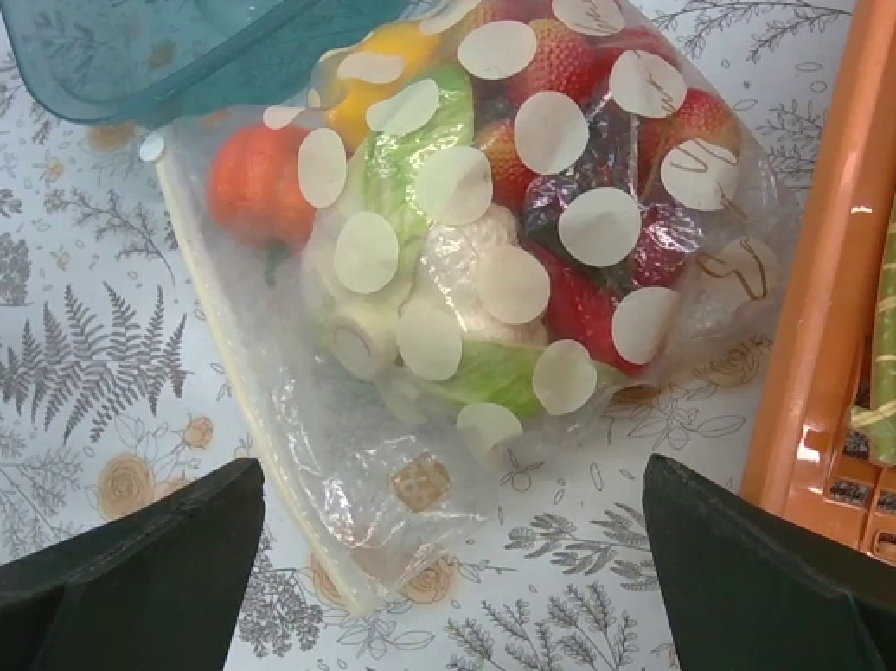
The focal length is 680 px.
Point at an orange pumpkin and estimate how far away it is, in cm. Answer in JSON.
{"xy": [256, 199], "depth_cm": 29.9}
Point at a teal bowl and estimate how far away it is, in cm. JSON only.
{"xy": [149, 44], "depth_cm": 44.1}
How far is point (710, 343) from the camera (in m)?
0.275
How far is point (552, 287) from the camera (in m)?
0.251
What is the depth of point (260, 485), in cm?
14.9
